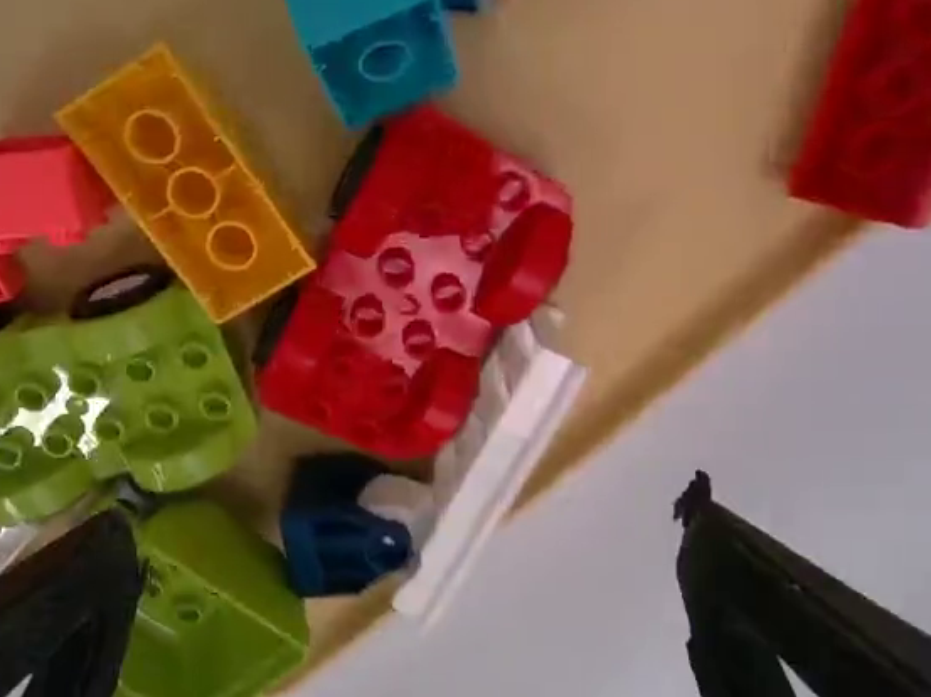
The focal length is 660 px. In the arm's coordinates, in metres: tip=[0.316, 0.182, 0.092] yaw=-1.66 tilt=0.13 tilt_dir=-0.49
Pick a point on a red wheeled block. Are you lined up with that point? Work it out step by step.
Red wheeled block: pixel (401, 297)
Going straight down, the gripper lands at: (391, 322)
Gap right in the picture ≈ 0.002 m
Gap up in the picture ≈ 0.007 m
Picture right, in the arm's axes = (cos(yaw), sin(yaw)) = (cos(-1.66), sin(-1.66)) = (-0.089, -0.996)
Picture up, in the arm's axes = (-sin(yaw), cos(yaw)) = (0.996, -0.089)
Move = gap right × picture right + gap up × picture up = 0.002 × (-0.089, -0.996) + 0.007 × (0.996, -0.089) = (0.007, -0.003) m
New position = tip + move = (0.316, 0.182) + (0.007, -0.003) = (0.323, 0.179) m
Distance to move = √(0.007² + (-0.003)²) = 0.008 m
Lined up (within 0.02 m)? 0.008 < 0.02, so yes
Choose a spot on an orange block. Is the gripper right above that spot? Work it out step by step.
Orange block: pixel (191, 187)
Going straight down, the gripper lands at: (391, 322)
Gap right in the picture ≈ -0.051 m
Gap up in the picture ≈ 0.038 m
Picture right, in the arm's axes = (cos(yaw), sin(yaw)) = (cos(-1.66), sin(-1.66)) = (-0.089, -0.996)
Picture up, in the arm's axes = (-sin(yaw), cos(yaw)) = (0.996, -0.089)
Move = gap right × picture right + gap up × picture up = -0.051 × (-0.089, -0.996) + 0.038 × (0.996, -0.089) = (0.042, 0.047) m
New position = tip + move = (0.316, 0.182) + (0.042, 0.047) = (0.358, 0.229) m
Distance to move = √(0.042² + 0.047²) = 0.063 m
Lined up (within 0.02 m)? 0.063 ≥ 0.02, so no
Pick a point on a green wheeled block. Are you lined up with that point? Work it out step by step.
Green wheeled block: pixel (74, 399)
Going straight down, the gripper lands at: (391, 322)
Gap right in the picture ≈ -0.090 m
Gap up in the picture ≈ -0.021 m
Picture right, in the arm's axes = (cos(yaw), sin(yaw)) = (cos(-1.66), sin(-1.66)) = (-0.089, -0.996)
Picture up, in the arm's axes = (-sin(yaw), cos(yaw)) = (0.996, -0.089)
Move = gap right × picture right + gap up × picture up = -0.090 × (-0.089, -0.996) + (-0.021) × (0.996, -0.089) = (-0.013, 0.092) m
New position = tip + move = (0.316, 0.182) + (-0.013, 0.092) = (0.303, 0.274) m
Distance to move = √((-0.013)² + 0.092²) = 0.093 m
Lined up (within 0.02 m)? 0.093 ≥ 0.02, so no
